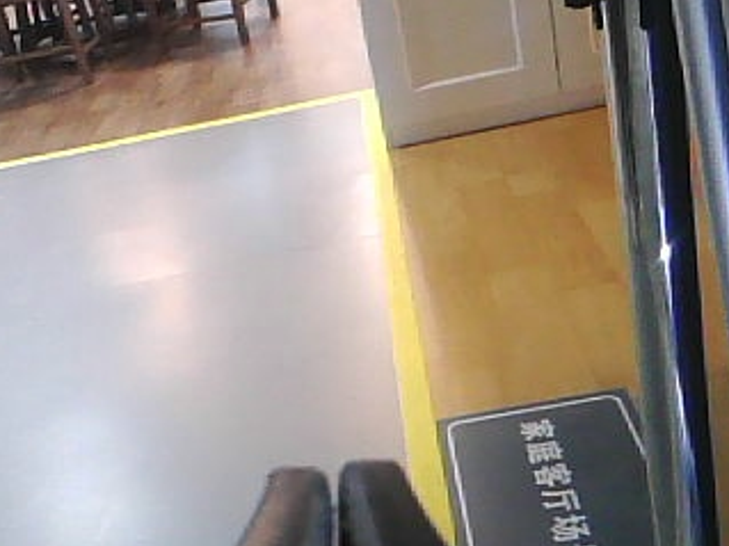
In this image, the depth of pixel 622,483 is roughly 1506 mm.
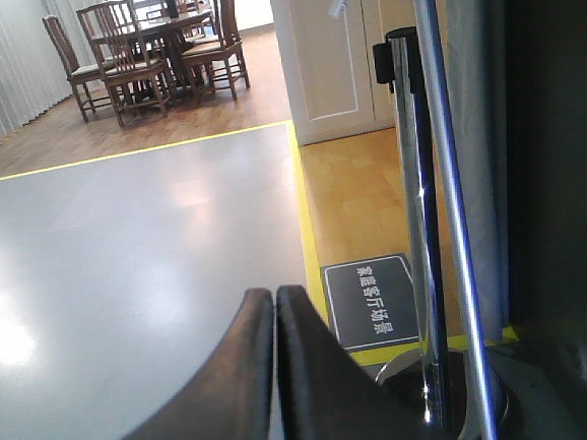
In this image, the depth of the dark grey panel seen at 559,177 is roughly 927 mm.
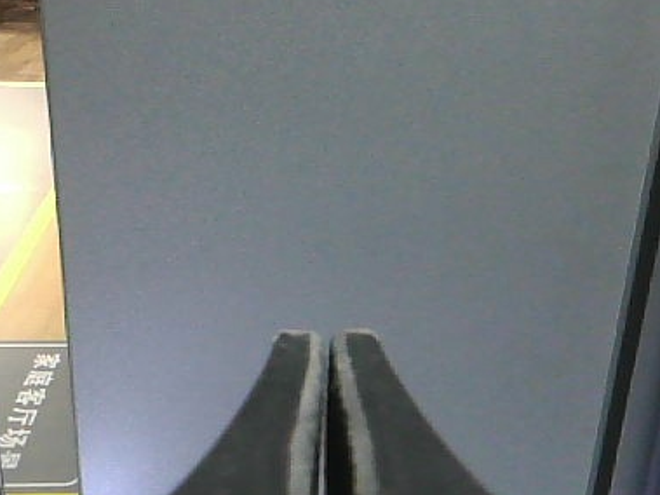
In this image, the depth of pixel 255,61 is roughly 483 mm.
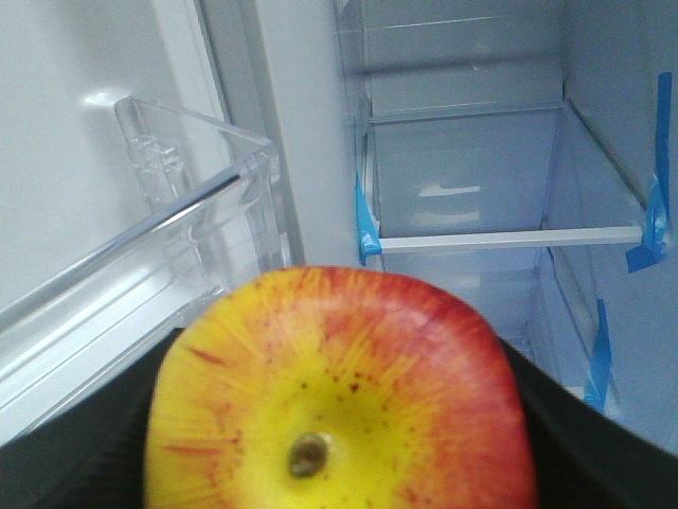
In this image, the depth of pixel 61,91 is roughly 237 mm.
